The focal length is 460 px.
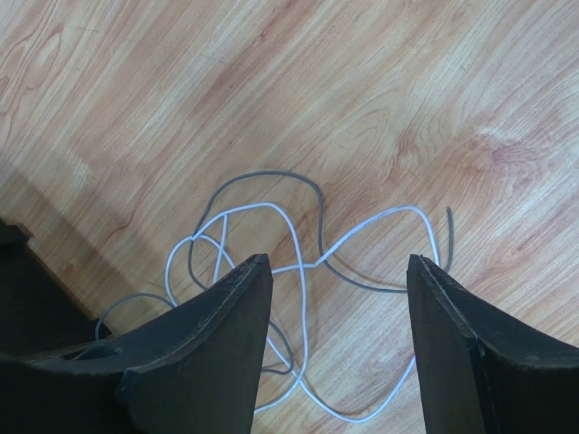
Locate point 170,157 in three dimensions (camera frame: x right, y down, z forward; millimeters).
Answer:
(-73, -37, 294)

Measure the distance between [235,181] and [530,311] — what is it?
18.2 centimetres

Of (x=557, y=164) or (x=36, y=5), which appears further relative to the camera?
(x=36, y=5)

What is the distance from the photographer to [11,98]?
329 mm

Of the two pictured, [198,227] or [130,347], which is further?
[198,227]

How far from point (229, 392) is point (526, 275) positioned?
0.190 meters

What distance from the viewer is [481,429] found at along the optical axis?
0.067 meters

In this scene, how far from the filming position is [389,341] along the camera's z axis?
0.863 ft

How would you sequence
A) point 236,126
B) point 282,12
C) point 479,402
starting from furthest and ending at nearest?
point 236,126 > point 282,12 > point 479,402

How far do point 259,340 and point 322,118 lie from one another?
0.155 m

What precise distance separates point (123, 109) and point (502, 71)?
0.225 m

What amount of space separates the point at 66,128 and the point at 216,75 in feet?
0.375

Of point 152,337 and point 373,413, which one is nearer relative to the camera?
point 152,337

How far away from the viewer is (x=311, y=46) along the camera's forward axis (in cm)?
25.2

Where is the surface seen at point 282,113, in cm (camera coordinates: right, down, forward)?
(-0.3, -5.9, 26.4)

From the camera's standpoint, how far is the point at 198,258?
298 millimetres

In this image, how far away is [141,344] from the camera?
8.1 centimetres

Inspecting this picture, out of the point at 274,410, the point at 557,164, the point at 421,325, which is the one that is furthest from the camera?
the point at 274,410

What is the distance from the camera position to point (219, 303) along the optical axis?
4.10 inches

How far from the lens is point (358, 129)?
25.0 centimetres

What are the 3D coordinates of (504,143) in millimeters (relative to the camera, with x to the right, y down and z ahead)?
(110, -38, 225)

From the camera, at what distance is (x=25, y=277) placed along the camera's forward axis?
1.054 ft

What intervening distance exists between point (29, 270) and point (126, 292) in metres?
0.068
